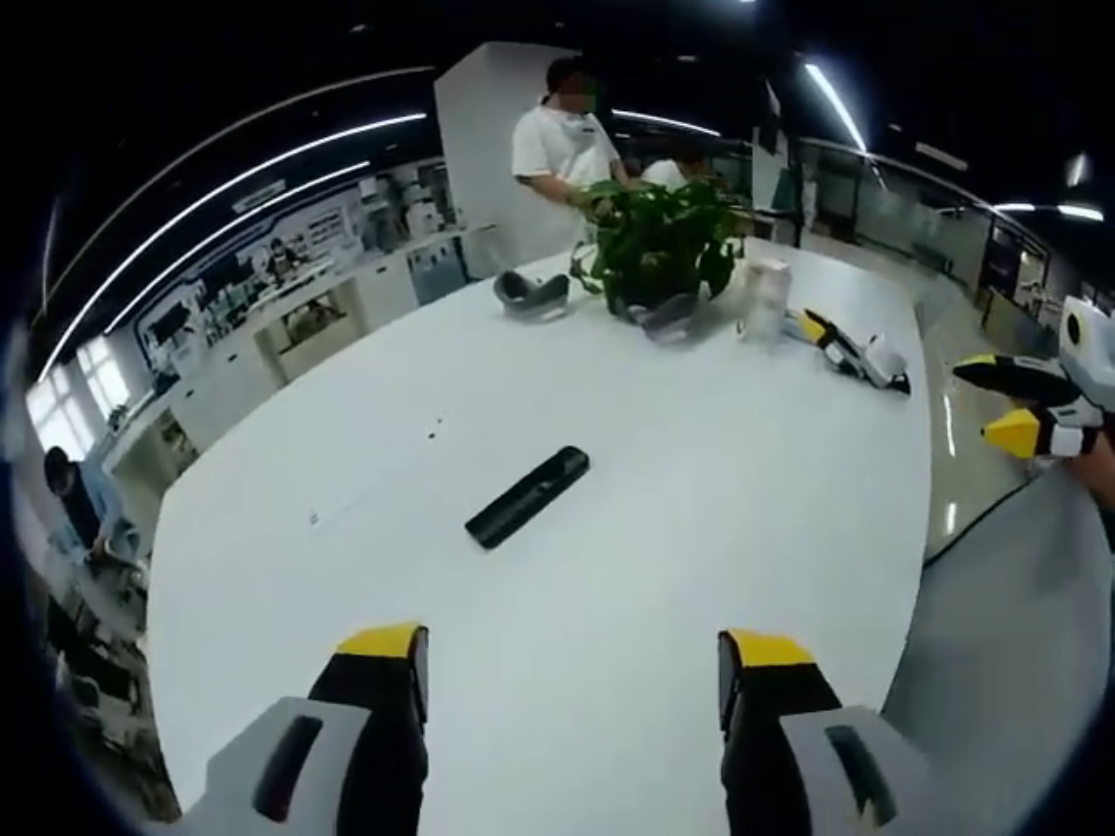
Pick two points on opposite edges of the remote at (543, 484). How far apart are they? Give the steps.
Real size: about 15.1 cm
Edges: (473, 541), (584, 452)
Size in the image = sqrt((584 - 473)^2 + (541 - 452)^2) = 142 px
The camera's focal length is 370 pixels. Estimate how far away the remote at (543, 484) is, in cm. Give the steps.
Depth = focal length * real size / size in the image = 370 * 15.1 / 142 = 39.3 cm
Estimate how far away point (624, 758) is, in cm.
18.7
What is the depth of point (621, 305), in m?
0.63
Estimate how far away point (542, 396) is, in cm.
50.8
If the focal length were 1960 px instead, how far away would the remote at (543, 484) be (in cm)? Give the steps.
Depth = focal length * real size / size in the image = 1960 * 15.1 / 142 = 208.4 cm
